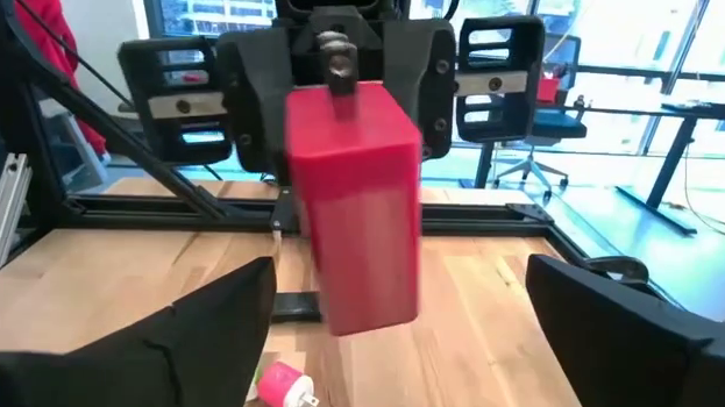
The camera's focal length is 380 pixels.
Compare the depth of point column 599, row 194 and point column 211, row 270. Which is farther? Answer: point column 599, row 194
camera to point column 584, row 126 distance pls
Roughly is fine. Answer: roughly 2.66 m
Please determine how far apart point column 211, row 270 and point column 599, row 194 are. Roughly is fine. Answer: roughly 3.27 m
